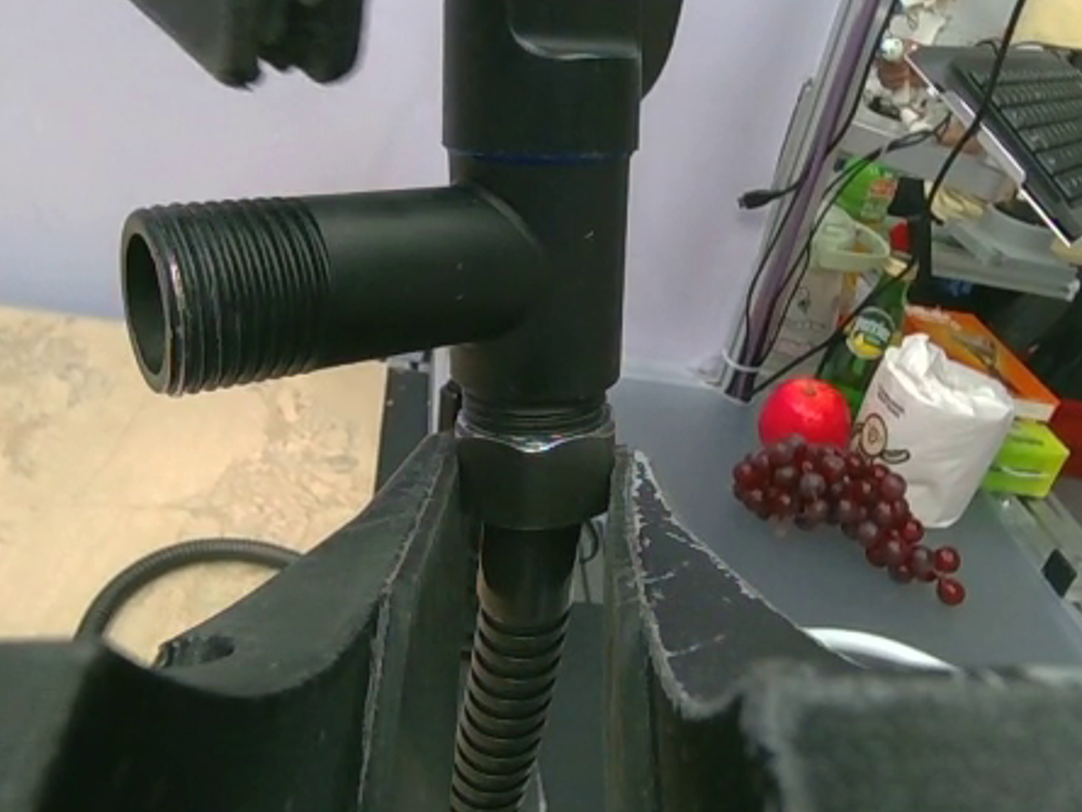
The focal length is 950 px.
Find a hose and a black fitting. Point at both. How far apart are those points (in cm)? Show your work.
Hose: at (188, 553), depth ≈ 58.4 cm
Black fitting: at (246, 290), depth ≈ 9.8 cm
Difference in the image plane ≈ 26.4 cm
Depth difference = 58.4 - 9.8 = 48.6 cm
Straight-line distance = √(difference in the image plane² + depth difference²) = √(26.4² + 48.6²) = 55.3 cm
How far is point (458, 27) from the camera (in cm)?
11.8
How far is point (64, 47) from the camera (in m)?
0.75
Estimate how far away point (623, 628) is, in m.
0.08
